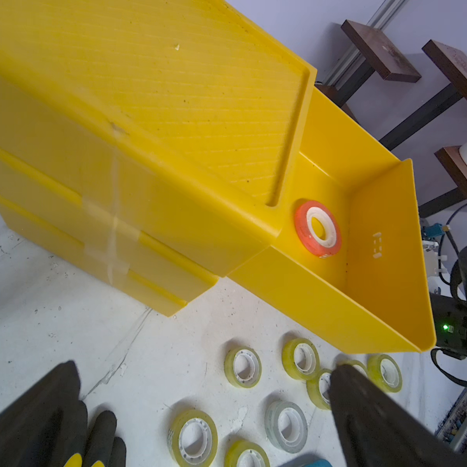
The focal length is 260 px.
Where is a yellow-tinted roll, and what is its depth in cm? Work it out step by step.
Pixel: (194, 419)
Endpoints: (167, 438), (217, 438)
Size in pixels = 217 - 167 = 50 px
Physical size ≈ 5.1 cm
Distance = focal length * physical size / size in pixels = 260 * 5.1 / 50 = 26.5 cm
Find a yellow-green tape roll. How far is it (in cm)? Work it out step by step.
Pixel: (300, 359)
Endpoints: (281, 359), (319, 359)
Size in pixels = 319 - 281 = 38 px
Physical size ≈ 5.3 cm
Distance = focal length * physical size / size in pixels = 260 * 5.3 / 38 = 36.3 cm
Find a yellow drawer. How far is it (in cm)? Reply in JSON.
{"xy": [116, 244], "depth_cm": 20.7}
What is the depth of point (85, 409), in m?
0.25
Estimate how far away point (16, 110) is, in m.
0.13
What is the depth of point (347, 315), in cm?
17.1
